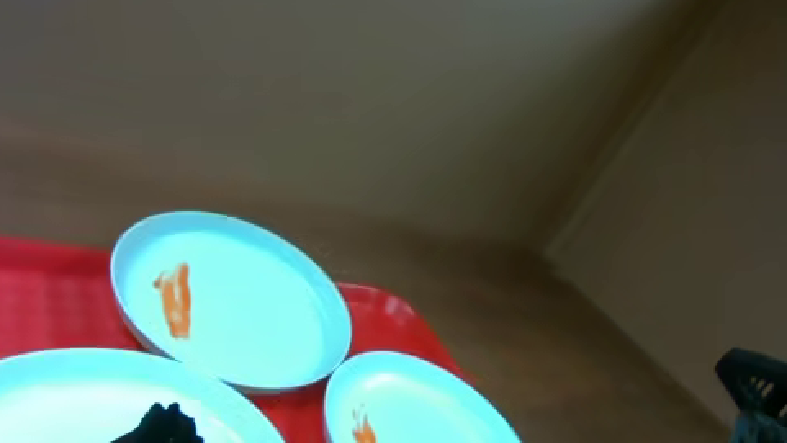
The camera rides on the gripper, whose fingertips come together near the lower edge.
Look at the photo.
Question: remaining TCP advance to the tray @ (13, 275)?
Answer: Approx. 22.1 centimetres.

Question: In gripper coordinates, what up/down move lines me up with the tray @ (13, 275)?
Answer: Shift 8.7 centimetres down.

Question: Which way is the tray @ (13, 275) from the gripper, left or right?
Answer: For the tray @ (13, 275), it's left.

